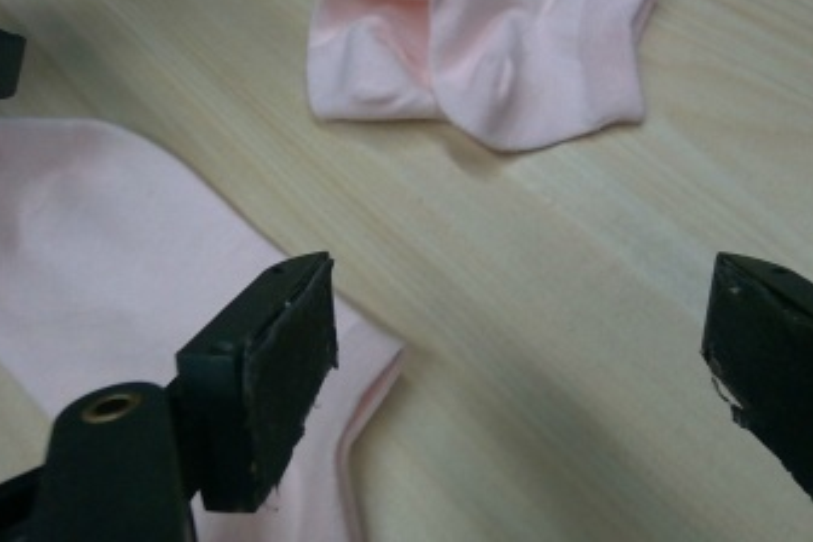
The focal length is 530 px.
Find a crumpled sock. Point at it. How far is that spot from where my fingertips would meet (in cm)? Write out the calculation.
Where the fingertips would meet: pixel (515, 282), depth ~ 11.2 cm
Crumpled sock: pixel (494, 44), depth ~ 17.6 cm
Forward = object depth - fingertip depth = 17.6 - 11.2 = 6.4 cm
Right of the fingertips ~ -0.2 cm
Down from the fingertips ~ -7.6 cm
Total distance = sqrt(forward**2 + right**2 + down**2) = sqrt(6.4**2 + (-0.2)**2 + (-7.6)**2) = 9.9 cm
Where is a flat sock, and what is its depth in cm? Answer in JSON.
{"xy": [93, 240], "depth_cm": 18.1}
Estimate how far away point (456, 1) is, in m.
0.169
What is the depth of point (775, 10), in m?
0.187
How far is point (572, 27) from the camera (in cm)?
18.2
